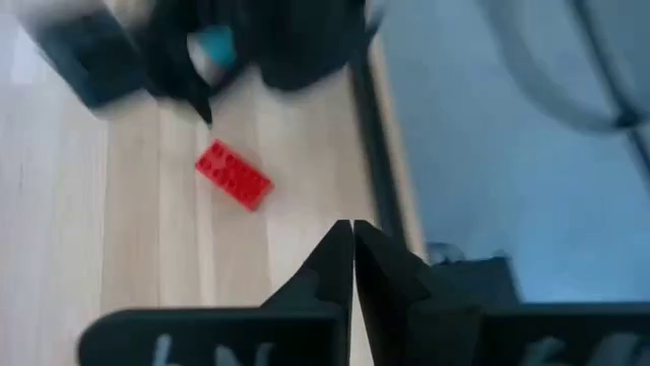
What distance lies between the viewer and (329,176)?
1.022 ft

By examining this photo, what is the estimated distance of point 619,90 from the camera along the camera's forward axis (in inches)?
49.54

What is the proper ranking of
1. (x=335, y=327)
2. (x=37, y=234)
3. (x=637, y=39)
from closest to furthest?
(x=335, y=327) < (x=37, y=234) < (x=637, y=39)

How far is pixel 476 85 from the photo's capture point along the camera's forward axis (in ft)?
4.110

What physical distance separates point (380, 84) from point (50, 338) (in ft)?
1.186

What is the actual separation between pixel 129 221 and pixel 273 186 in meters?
0.132

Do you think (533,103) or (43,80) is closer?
(43,80)

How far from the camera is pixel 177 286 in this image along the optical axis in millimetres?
280

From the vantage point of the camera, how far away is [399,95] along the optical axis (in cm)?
123.8

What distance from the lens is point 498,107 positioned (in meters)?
1.229

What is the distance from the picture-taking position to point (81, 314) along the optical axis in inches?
10.70

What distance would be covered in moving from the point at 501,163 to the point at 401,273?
1263 millimetres

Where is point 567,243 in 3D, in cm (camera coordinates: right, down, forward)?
(82.1, 20.0, 109.0)

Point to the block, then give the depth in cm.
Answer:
(234, 175), 29.8 cm

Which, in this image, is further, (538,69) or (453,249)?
(538,69)

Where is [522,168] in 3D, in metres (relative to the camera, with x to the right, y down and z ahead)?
(0.713, -0.054, 1.162)

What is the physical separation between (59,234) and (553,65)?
1601 mm

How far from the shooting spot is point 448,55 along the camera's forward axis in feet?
4.232
